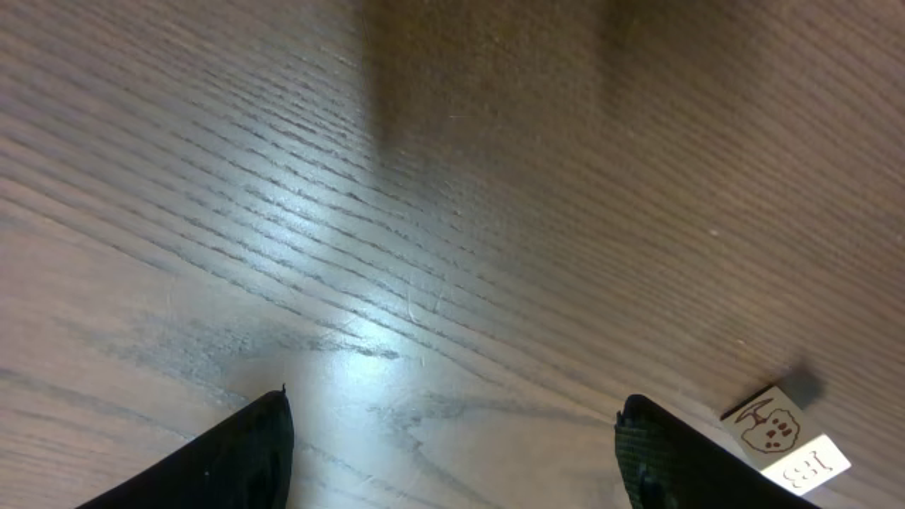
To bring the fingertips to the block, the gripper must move 0.141 m to the right, 0.085 m down and 0.065 m forward.
